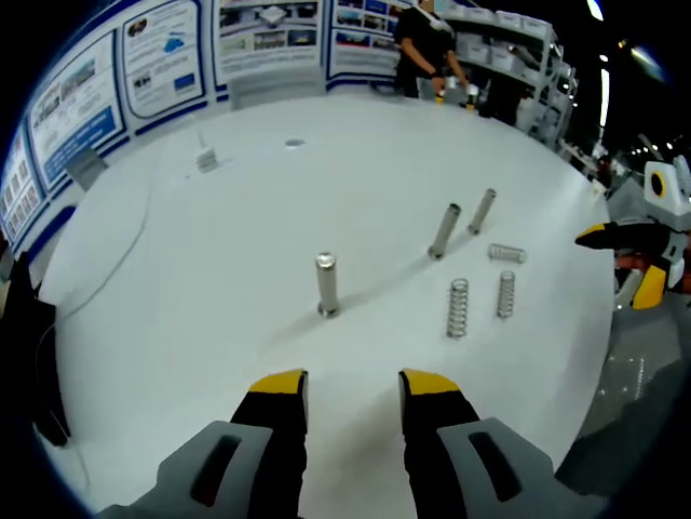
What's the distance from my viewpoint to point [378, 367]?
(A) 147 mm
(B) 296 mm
A
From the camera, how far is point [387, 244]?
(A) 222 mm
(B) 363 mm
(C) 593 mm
A
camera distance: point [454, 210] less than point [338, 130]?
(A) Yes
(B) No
A
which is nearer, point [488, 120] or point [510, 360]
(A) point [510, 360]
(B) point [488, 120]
A
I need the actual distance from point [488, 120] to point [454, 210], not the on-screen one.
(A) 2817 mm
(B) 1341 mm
B
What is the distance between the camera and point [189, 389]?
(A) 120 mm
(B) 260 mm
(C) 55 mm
A
